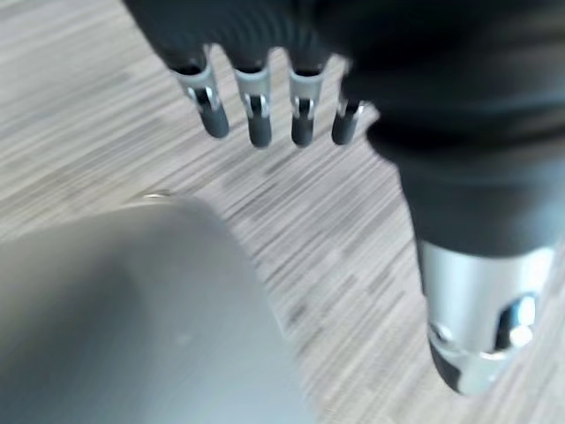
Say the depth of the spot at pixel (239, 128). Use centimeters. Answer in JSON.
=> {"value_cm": 64.3}
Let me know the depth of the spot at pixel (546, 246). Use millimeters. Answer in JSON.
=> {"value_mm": 76}
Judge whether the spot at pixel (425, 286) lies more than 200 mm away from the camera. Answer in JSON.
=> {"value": false}
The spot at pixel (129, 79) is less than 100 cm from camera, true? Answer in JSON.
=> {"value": true}
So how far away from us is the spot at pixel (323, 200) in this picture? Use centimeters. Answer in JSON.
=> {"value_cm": 71.7}
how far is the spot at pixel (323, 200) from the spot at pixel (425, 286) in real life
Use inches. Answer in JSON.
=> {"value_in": 24.2}
